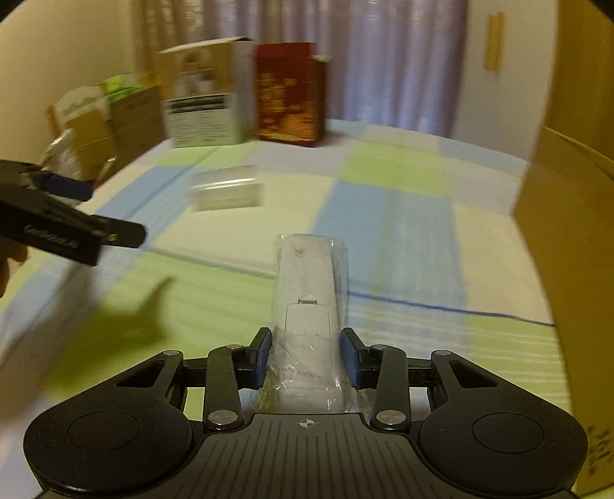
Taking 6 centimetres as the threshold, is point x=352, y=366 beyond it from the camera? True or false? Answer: true
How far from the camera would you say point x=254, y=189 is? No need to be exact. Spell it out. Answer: twenty-nine centimetres
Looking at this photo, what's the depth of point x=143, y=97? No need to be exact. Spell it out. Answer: ninety centimetres
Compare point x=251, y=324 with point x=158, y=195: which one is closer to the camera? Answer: point x=251, y=324
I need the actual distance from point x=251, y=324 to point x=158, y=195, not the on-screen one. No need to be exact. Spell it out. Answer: twenty-four centimetres
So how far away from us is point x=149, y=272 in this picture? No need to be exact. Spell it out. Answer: twenty-three centimetres
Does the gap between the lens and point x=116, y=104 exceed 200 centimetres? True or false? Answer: false
